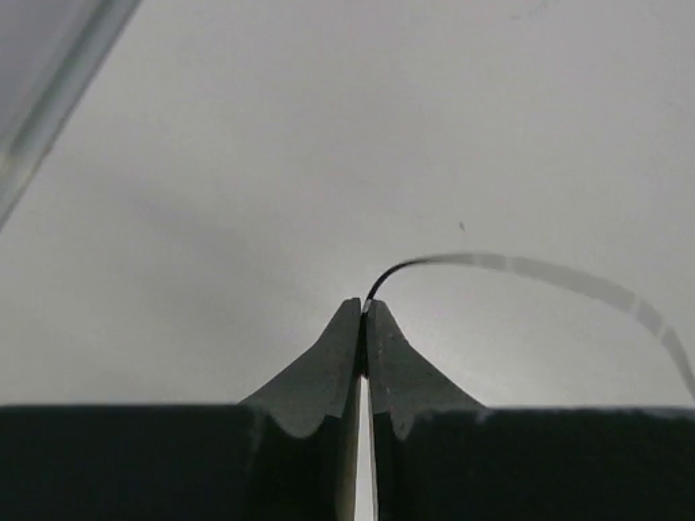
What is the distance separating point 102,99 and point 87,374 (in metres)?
0.20

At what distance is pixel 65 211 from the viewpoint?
0.38 metres

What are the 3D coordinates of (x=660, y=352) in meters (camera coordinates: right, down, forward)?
(0.244, 0.072, 0.402)

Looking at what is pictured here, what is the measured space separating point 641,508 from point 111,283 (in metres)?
0.39

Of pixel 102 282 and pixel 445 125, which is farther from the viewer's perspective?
pixel 445 125

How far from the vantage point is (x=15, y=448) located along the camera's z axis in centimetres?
3.4

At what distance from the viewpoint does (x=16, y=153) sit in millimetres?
390

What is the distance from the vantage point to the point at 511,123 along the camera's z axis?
409 millimetres

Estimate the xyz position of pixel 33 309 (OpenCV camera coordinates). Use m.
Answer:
(-0.216, 0.033, 0.372)

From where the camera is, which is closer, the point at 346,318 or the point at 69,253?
the point at 346,318

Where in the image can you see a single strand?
(529,272)

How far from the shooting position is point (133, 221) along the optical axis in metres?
0.38

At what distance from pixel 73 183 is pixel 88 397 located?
0.491ft

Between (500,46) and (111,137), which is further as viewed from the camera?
(500,46)

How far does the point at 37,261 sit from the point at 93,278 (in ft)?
0.13

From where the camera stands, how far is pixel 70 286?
0.38m

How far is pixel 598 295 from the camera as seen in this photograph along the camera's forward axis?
0.40m

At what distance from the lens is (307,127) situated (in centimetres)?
39.6
